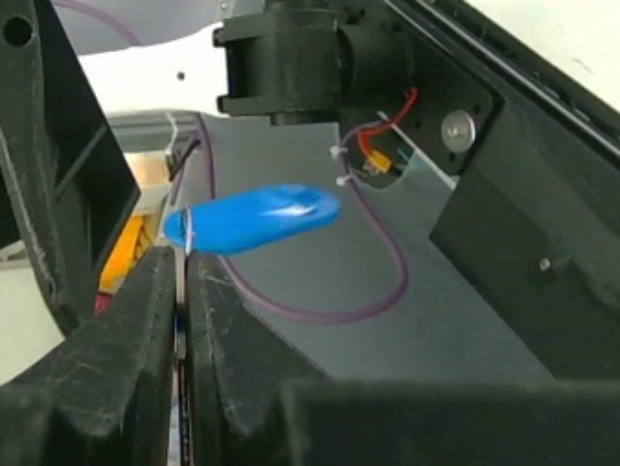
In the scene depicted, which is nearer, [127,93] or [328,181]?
[127,93]

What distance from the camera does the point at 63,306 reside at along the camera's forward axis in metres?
0.157

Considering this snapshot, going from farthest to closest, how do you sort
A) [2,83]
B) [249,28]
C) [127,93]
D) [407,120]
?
[407,120] > [127,93] > [249,28] > [2,83]

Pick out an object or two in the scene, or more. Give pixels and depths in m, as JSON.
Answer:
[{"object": "blue key tag", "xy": [254, 218], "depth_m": 0.168}]

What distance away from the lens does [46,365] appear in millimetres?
82

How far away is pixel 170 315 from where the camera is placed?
0.107 m

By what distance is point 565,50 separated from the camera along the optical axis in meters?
0.455

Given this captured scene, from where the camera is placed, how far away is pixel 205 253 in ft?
0.446

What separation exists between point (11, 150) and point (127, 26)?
62.5 cm

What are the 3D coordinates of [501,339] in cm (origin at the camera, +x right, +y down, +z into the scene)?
(12.8, 7.1, 52.6)

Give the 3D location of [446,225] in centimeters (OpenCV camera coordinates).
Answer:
(9.7, -0.6, 55.2)

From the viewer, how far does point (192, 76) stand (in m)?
0.491

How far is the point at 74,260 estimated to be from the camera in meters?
0.175

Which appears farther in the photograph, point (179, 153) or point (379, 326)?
point (179, 153)

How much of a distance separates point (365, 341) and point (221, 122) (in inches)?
12.18

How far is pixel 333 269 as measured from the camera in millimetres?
676

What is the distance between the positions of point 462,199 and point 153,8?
0.411 m

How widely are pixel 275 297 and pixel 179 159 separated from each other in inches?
8.61
